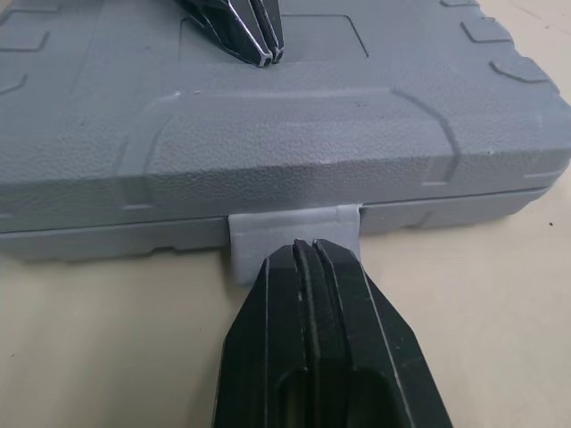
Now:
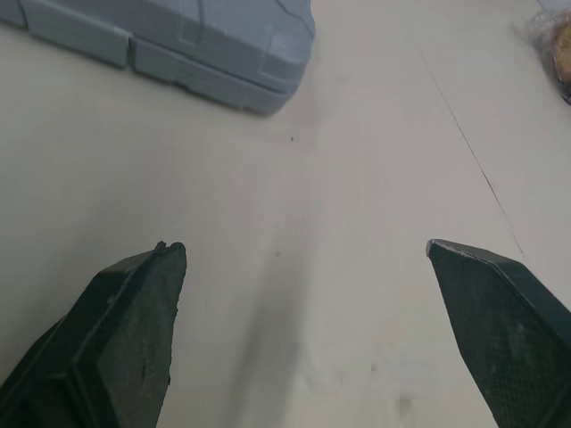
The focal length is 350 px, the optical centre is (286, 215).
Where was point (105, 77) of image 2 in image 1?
hidden
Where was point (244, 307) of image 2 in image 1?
out of view
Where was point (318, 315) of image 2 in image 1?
out of view
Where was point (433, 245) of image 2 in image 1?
on the gripper
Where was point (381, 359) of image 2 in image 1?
out of view
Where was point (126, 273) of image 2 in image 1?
on the gripper
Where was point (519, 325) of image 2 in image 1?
on the gripper
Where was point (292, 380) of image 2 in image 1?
out of view
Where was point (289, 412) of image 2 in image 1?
out of view
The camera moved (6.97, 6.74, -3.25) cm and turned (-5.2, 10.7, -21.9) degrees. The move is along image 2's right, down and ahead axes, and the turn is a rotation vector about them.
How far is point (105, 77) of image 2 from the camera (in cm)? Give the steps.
Match in image 1: hidden, so can't triangulate
Estimated depth ≈ 15.7 cm
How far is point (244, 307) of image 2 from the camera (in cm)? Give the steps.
Match in image 1: out of view, so can't triangulate
Estimated depth ≈ 14.2 cm
